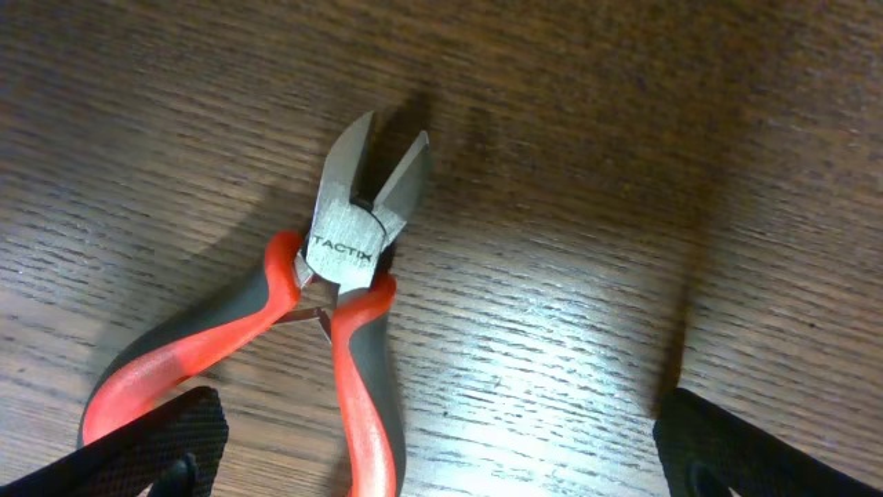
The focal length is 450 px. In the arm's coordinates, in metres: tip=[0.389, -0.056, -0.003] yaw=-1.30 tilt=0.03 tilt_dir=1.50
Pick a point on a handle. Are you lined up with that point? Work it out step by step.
Handle: pixel (175, 351)
Where the gripper would land: (437, 388)
Gap right in the picture ≈ -0.052 m
Gap up in the picture ≈ 0.015 m
Picture right, in the arm's axes = (cos(yaw), sin(yaw)) = (cos(-1.30), sin(-1.30)) = (0.267, -0.964)
Picture up, in the arm's axes = (-sin(yaw), cos(yaw)) = (0.964, 0.267)
Move = gap right * picture right + gap up * picture up = -0.052 * (0.267, -0.964) + 0.015 * (0.964, 0.267) = (0.001, 0.054) m
Target = tip + move = (0.389, -0.056) + (0.001, 0.054) = (0.390, -0.002) m
Distance to move = sqrt(0.001^2 + 0.054^2) = 0.054 m
Lined up (within 0.02 m)? 0.054 >= 0.02, so no
